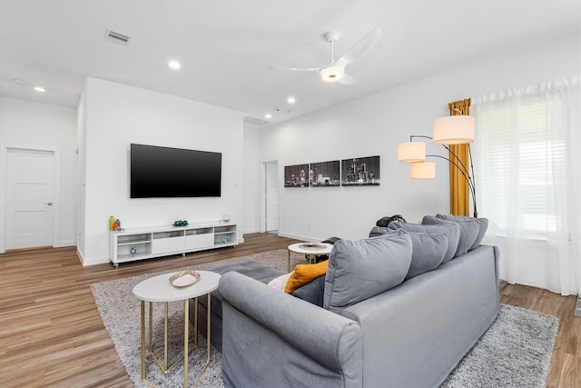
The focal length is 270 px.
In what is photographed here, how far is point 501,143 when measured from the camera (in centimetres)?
351

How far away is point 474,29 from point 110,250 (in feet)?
18.7

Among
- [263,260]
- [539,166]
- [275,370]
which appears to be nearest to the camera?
[275,370]

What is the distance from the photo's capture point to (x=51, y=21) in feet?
9.39

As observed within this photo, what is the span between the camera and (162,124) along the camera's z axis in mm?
4895

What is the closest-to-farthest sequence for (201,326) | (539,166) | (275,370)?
(275,370) → (201,326) → (539,166)

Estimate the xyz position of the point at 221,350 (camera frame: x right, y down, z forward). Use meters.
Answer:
(-0.49, 1.11, 1.93)

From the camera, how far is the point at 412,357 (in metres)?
1.33

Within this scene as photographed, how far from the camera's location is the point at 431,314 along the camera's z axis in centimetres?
148

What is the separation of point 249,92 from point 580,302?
17.0 ft

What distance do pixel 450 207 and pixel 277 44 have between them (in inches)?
128

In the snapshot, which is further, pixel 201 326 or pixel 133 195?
pixel 133 195

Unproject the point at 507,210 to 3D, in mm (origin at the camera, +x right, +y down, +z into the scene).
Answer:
(2747, 207, 3451)

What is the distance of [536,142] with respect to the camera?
3.26m

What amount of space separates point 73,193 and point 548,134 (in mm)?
7977

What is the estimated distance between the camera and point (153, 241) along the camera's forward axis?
448cm

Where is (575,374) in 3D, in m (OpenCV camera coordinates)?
(1.82, 1.15, 1.74)

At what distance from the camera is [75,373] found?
1.73 meters

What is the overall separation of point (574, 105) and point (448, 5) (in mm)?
1849

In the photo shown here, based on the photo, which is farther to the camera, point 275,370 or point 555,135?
point 555,135

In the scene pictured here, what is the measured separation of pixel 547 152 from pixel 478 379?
2864 millimetres

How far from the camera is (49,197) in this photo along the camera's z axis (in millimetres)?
5504

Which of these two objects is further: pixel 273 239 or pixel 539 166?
pixel 273 239
